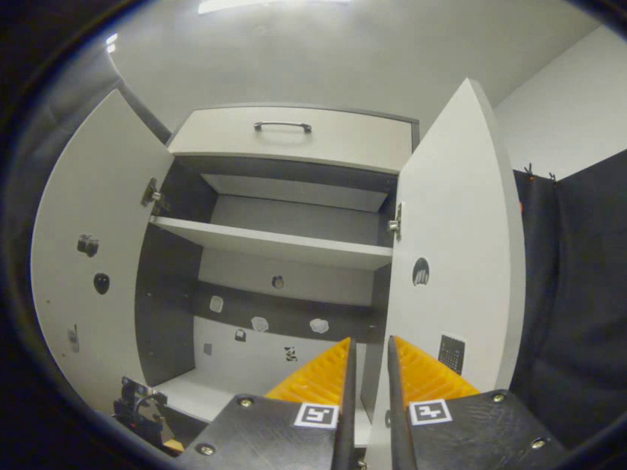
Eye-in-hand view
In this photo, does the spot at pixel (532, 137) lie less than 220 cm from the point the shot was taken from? Yes.
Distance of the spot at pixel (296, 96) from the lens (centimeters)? I'd estimate 185.5 cm.
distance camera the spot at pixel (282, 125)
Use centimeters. Around 42.4 cm.
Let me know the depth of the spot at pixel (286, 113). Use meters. It's roughly 0.434 m from the lens.
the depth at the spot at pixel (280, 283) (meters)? Maybe 0.606 m.
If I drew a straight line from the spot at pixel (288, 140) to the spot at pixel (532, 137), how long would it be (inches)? About 72.0 in.
